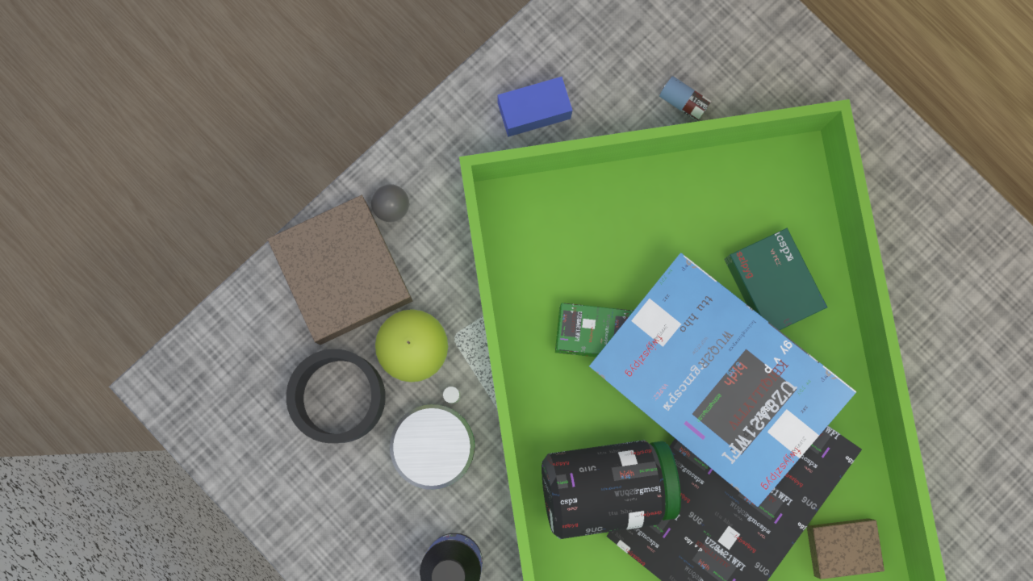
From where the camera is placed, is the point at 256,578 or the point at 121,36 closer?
the point at 256,578

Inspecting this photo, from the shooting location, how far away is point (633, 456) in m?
1.023

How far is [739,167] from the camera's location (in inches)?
45.95

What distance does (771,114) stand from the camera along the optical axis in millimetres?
1101

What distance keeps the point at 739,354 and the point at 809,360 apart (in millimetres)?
65

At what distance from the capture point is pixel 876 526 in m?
1.094

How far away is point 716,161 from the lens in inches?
45.97

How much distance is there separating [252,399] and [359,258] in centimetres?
18.6

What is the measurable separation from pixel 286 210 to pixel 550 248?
85.6cm

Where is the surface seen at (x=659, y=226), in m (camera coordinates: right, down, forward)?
(0.152, -0.068, 1.157)

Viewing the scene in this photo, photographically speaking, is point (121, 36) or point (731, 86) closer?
point (731, 86)

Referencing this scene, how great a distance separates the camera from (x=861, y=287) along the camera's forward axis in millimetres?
1121

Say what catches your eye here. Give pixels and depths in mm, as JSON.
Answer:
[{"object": "block", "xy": [534, 106], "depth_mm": 1144}, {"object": "can", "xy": [432, 446], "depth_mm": 1092}]

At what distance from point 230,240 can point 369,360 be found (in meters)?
0.828

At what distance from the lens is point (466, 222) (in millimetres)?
1158

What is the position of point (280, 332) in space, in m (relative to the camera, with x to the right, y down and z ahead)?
(-0.247, 0.044, 1.140)

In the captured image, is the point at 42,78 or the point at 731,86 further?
the point at 42,78

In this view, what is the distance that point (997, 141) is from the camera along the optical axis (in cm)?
125.8
